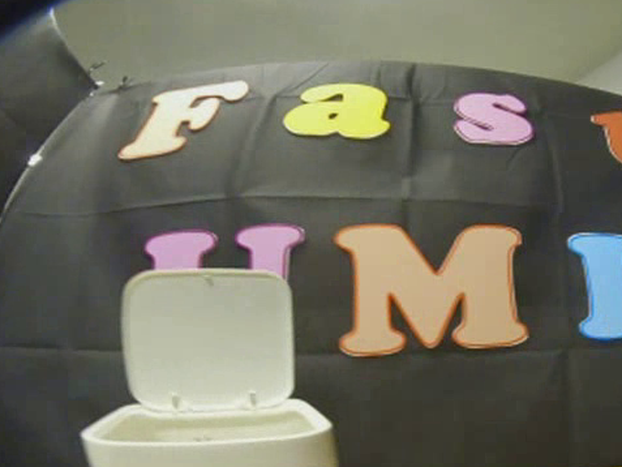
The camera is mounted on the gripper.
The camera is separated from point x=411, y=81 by 87.0cm.
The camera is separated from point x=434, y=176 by 75.6cm.
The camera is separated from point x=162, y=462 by 23.7cm.
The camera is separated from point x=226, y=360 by 42.4cm.
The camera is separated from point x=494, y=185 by 73.7cm.
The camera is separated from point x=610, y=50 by 144.4cm.
